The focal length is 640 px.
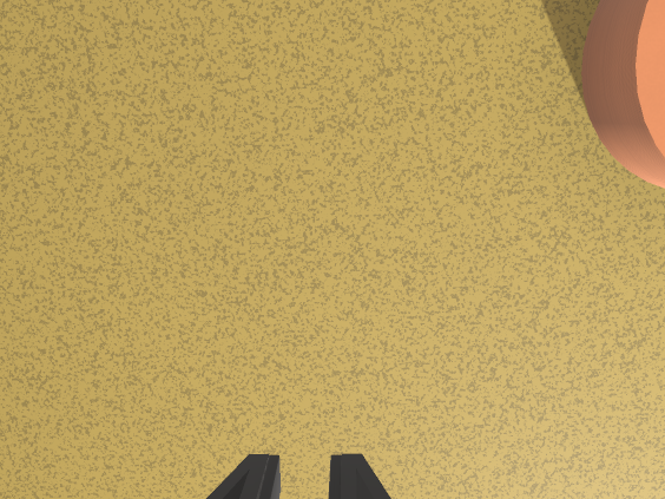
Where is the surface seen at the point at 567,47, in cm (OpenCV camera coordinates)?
(8.7, -7.5, 23.9)

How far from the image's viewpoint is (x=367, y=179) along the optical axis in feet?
0.828

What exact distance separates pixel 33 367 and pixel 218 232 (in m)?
0.102

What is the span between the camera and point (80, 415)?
279mm

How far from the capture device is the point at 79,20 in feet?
0.799

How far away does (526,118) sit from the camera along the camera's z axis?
24.5cm

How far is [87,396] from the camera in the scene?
27.7 centimetres

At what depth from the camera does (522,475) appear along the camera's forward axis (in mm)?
277

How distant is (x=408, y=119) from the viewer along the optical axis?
24.7cm

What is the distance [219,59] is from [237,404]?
14.2 centimetres

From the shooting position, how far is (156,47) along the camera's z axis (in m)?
0.245

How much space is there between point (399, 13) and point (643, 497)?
0.747 feet

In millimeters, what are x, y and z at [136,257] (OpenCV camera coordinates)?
(-81, 3, 263)

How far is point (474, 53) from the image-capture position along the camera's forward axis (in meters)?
0.241

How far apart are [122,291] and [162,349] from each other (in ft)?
0.097

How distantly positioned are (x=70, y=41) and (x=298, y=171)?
0.327 ft

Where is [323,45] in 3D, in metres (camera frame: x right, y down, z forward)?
(-0.003, -0.077, 0.242)
